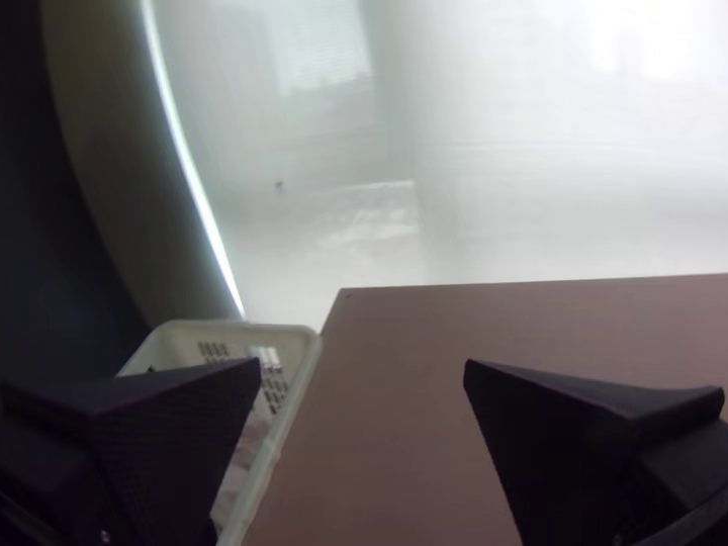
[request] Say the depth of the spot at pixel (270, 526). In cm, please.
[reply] 29.0
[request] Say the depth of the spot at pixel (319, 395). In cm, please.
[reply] 44.5
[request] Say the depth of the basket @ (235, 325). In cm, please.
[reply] 59.8
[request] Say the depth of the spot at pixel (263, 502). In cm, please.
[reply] 31.8
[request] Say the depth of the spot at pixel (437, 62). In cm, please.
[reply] 52.1
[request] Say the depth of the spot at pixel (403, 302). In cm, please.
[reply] 58.1
